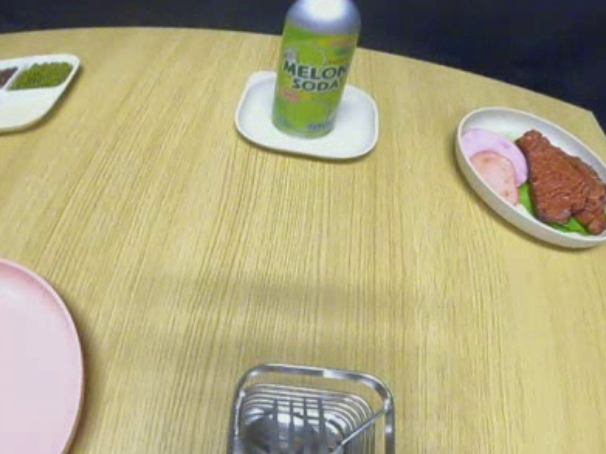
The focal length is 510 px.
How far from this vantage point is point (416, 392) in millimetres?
319

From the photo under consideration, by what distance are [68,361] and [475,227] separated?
1.154 ft

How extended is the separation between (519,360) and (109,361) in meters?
0.298

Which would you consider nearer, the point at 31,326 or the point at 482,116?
the point at 31,326

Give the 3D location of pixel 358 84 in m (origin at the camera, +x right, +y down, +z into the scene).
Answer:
(0.064, -0.195, 0.574)

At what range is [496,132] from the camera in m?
0.521

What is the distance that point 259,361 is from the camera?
1.060 feet

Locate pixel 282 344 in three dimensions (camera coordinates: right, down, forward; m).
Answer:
(-0.014, 0.091, 0.335)

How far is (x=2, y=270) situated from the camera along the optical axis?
319mm

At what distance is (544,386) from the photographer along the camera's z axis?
0.333 metres

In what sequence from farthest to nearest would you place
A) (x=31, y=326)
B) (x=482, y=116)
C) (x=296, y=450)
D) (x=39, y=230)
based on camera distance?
(x=482, y=116) > (x=39, y=230) > (x=31, y=326) > (x=296, y=450)

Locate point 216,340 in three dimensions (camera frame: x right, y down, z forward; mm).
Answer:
(-59, 86, 331)

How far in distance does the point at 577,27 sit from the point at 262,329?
644mm

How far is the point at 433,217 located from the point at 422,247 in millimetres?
41

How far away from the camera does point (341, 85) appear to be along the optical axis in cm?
43.5

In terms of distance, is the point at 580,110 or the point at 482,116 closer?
the point at 482,116

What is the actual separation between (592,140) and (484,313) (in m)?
0.392

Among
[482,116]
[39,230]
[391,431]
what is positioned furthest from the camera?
[482,116]

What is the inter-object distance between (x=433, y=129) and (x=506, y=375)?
0.313 metres

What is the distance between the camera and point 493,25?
24.77 inches

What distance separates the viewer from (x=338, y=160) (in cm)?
47.3

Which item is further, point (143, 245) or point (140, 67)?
point (140, 67)

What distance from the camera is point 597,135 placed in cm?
60.6
